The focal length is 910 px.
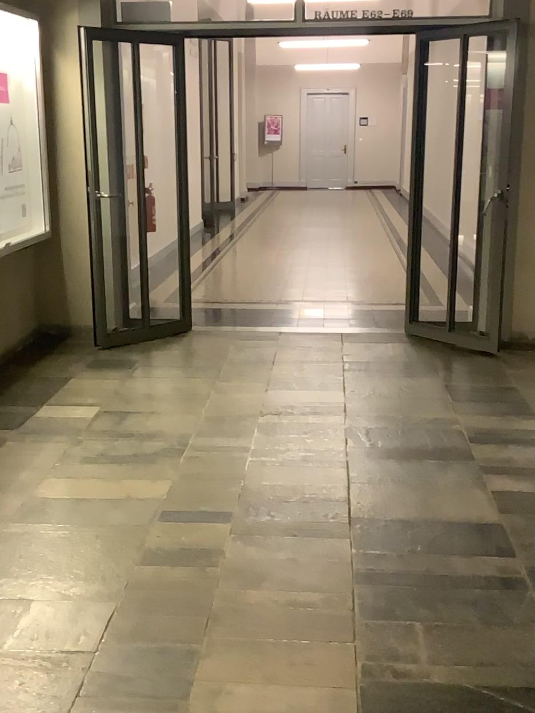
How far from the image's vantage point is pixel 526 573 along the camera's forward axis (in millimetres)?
3137

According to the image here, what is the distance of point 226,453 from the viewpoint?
14.0 feet

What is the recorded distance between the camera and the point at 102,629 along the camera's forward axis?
9.20ft

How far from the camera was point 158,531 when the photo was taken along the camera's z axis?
348cm

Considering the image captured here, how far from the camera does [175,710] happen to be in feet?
7.95

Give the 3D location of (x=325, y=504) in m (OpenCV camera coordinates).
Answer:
(0.23, 0.60, 3.71)

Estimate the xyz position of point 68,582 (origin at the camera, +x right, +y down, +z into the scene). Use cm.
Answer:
(-67, 76, 308)

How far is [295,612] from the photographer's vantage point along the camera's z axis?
9.56 ft

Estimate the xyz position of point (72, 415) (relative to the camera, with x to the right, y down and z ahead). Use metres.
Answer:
(-1.03, 0.31, 4.80)

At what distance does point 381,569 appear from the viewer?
3178mm

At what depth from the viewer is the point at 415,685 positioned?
8.30 ft

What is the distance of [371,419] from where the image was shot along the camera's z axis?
4709mm
